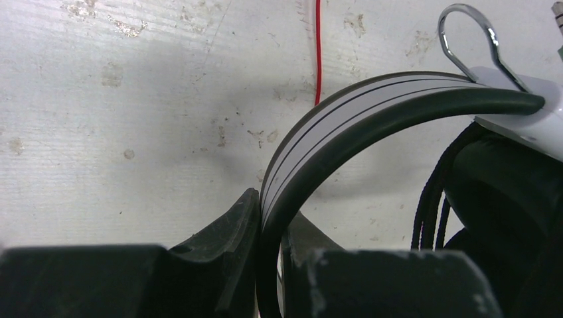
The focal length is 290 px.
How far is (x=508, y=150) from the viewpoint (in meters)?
0.12

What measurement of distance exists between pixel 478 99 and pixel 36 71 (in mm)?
207

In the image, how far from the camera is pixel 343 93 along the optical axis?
0.366 feet

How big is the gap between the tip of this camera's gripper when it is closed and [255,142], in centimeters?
7.6

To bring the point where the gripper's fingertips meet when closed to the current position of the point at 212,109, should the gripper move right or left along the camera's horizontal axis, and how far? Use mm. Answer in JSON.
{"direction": "left", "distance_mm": 41}

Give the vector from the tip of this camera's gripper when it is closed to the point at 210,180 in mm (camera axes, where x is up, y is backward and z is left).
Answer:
(3, -65, 46)

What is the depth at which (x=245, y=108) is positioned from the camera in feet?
0.68

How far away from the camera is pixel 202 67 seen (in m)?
0.19

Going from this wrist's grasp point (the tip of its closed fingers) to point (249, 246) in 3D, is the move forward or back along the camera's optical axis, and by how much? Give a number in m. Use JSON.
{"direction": "back", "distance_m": 0.058}

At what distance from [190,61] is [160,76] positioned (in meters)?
0.02

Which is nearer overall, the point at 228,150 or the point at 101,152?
the point at 101,152

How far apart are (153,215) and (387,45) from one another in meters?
0.23

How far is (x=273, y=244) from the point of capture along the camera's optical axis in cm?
9.1

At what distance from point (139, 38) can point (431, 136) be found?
0.867 feet

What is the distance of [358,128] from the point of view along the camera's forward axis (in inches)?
3.26

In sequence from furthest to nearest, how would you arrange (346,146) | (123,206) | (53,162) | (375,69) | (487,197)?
(375,69), (123,206), (53,162), (487,197), (346,146)

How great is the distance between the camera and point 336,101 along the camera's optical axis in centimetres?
11.0

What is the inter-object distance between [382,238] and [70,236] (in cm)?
27.9

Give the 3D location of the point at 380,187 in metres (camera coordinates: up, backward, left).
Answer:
(-0.025, -0.281, -0.098)

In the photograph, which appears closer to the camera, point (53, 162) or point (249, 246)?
point (249, 246)

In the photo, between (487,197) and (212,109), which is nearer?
(487,197)

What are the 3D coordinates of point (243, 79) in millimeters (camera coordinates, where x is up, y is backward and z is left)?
(58, -199, 25)

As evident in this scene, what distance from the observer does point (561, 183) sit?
10.2 cm

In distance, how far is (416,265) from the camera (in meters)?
0.03

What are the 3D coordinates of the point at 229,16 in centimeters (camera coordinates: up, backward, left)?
(9.3, -18.2, 3.2)

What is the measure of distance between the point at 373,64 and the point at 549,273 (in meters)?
0.18

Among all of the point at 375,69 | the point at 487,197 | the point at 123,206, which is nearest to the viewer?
the point at 487,197
